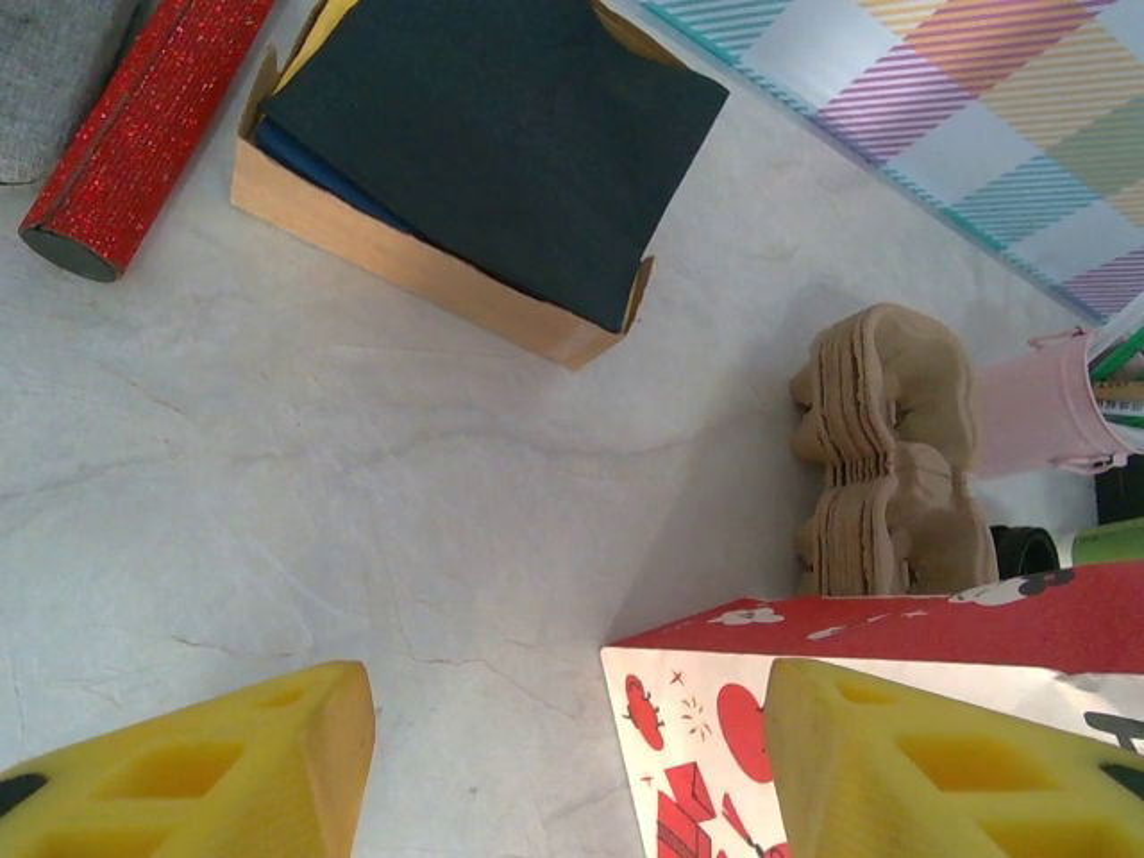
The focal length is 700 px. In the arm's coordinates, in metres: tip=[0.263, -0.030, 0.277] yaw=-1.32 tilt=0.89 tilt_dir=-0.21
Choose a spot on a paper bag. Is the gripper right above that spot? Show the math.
Paper bag: at (894, 635)
Where the gripper would land: (285, 675)
Error right in the image ≈ 0.173 m
Error up in the image ≈ 0.011 m
Image right, in the arm's axes = (cos(yaw), sin(yaw)) = (cos(-1.32), sin(-1.32)) = (0.248, -0.969)
Image up, in the arm's axes = (-sin(yaw), cos(yaw)) = (0.969, 0.248)
Move = error right × image right + error up × image up = 0.173 × (0.248, -0.969) + 0.011 × (0.969, 0.248) = (0.054, -0.165) m
Goal = tip + move = (0.263, -0.030) + (0.054, -0.165) = (0.317, -0.195) m
Length of the move = √(0.054² + (-0.165)²) = 0.174 m
Lined up (within 0.02 m)? 0.174 ≥ 0.02, so no
